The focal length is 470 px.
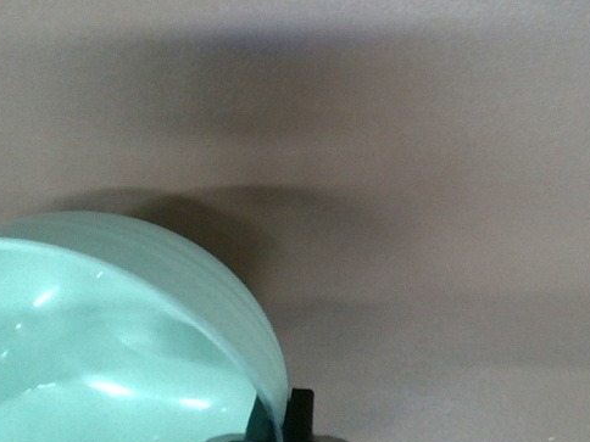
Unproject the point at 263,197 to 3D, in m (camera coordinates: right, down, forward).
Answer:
(-0.011, -0.008, 0.175)

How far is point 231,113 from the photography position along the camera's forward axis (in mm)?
163

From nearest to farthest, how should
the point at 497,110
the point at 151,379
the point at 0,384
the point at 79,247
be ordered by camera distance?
1. the point at 79,247
2. the point at 497,110
3. the point at 0,384
4. the point at 151,379

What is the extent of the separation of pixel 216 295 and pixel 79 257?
36mm

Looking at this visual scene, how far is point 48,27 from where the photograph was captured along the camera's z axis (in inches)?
6.30

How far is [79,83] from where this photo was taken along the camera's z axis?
167mm

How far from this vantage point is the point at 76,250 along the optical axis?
0.397 feet

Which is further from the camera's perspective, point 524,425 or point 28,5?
point 524,425

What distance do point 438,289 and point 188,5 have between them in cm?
13.2

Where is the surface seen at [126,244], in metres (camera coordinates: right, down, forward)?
(-0.046, 0.006, 0.131)

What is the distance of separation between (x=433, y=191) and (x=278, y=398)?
0.286 feet

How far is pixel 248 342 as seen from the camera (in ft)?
0.43

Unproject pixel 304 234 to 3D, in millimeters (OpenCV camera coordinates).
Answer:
(4, 5, 179)

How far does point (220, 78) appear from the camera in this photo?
0.521ft

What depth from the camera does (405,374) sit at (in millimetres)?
201

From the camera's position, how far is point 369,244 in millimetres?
177

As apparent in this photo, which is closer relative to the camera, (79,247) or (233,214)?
(79,247)

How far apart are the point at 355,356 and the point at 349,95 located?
110 mm

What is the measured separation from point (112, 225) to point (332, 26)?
89mm

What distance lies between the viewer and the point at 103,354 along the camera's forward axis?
0.20 m

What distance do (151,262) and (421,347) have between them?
12.1cm

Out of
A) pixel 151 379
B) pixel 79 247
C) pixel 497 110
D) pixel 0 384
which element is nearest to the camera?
pixel 79 247
